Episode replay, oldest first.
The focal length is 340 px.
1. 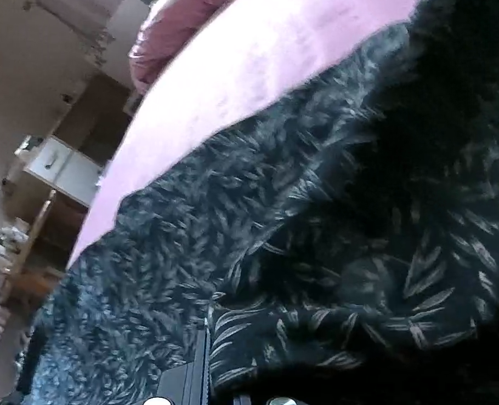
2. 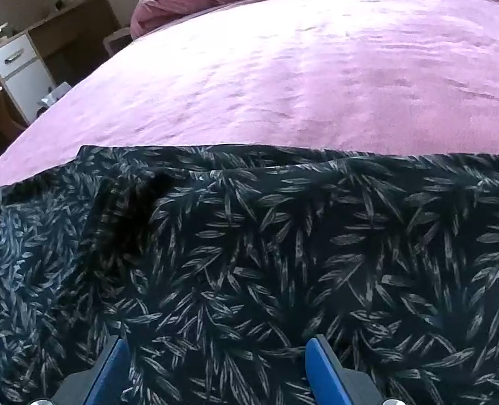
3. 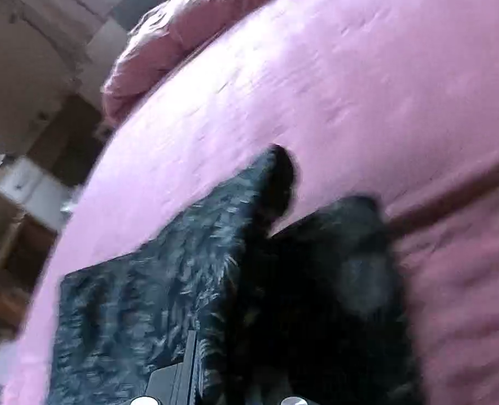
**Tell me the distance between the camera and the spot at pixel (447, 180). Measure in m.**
approximately 0.16 meters

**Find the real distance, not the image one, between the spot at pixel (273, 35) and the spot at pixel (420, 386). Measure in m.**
approximately 0.56 meters

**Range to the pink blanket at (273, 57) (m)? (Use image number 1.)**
approximately 0.31 meters

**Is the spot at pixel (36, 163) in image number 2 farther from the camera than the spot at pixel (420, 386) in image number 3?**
yep

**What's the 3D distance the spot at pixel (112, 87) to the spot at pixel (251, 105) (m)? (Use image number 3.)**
approximately 0.92 meters

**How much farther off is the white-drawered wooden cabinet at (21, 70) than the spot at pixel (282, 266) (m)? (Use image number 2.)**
approximately 1.11 meters

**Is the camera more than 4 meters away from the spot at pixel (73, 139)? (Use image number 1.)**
nope

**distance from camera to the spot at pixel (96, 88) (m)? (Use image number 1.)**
approximately 2.00 meters

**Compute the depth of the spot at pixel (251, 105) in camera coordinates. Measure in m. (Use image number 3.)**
approximately 0.39 meters

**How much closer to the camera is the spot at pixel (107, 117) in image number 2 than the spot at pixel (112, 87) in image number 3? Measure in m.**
0.72 meters

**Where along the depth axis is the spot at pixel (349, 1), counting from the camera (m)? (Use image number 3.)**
approximately 0.44 meters

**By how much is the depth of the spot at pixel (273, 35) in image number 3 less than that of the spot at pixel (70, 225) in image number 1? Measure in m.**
0.97 meters

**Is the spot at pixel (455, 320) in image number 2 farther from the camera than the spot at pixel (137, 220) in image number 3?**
nope

